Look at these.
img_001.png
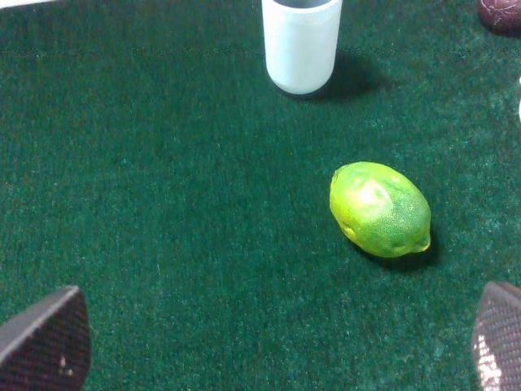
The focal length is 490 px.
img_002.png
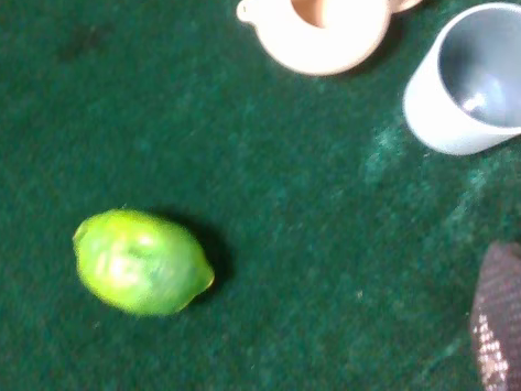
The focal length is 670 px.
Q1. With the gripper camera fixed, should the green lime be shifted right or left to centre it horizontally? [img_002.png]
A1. Right

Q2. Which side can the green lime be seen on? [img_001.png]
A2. Right

